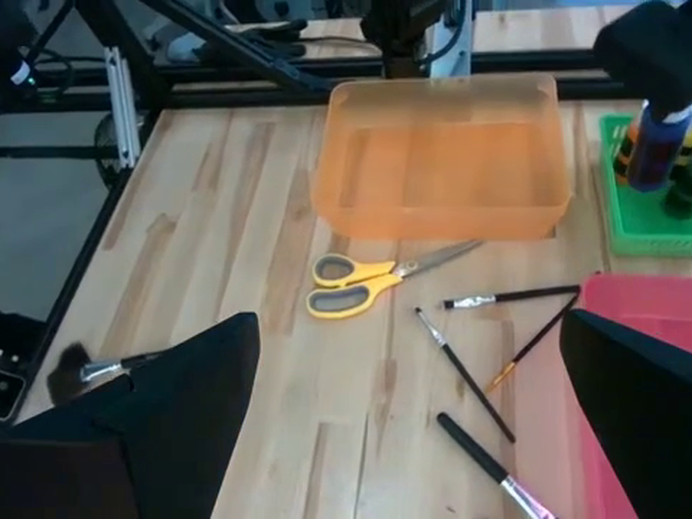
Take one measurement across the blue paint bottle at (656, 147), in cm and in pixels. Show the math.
Real span ≈ 3.2 cm
Edges: (636, 142), (677, 153)
Span in the image = √((677 − 636)² + (153 − 142)²) = 42 px
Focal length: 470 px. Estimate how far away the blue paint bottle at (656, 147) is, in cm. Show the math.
Depth = focal length × real span / span in the image = 470 × 3.2 / 42 = 35.8 cm
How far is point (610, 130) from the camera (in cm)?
49.5
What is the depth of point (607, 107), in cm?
57.2
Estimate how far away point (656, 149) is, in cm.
36.7
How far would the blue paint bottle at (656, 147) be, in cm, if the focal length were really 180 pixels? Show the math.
Depth = focal length × real span / span in the image = 180 × 3.2 / 42 = 13.7 cm
